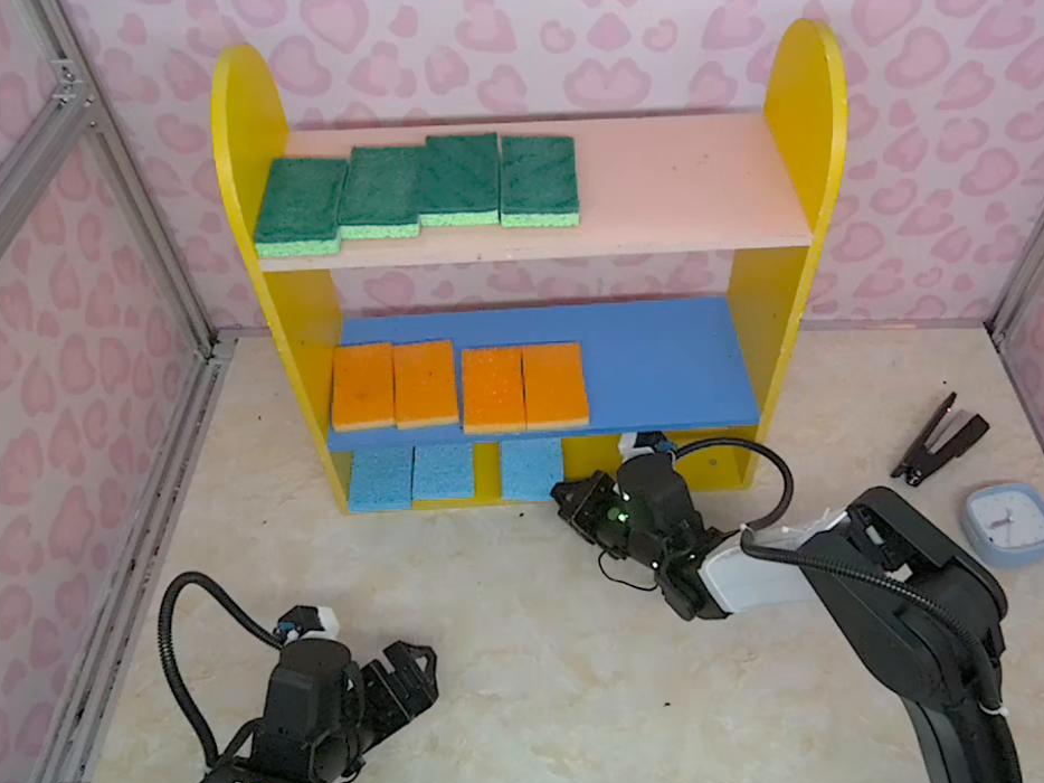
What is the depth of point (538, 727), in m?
0.869
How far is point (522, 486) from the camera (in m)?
0.997
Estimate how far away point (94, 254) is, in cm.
101.0
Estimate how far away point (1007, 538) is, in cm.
96.7
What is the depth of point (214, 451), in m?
1.111
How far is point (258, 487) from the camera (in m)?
1.064
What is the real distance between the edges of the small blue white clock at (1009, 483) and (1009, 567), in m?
0.099
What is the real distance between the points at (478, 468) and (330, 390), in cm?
21.3
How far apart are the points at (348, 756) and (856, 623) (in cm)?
43.4
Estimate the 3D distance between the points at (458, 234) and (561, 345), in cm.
28.4
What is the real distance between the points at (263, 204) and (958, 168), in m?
0.848
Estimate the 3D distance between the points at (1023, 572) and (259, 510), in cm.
91.7
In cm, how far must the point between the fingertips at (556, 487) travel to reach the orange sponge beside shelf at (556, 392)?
12.4
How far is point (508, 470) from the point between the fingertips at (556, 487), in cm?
6.1
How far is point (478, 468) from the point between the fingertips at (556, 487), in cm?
11.1
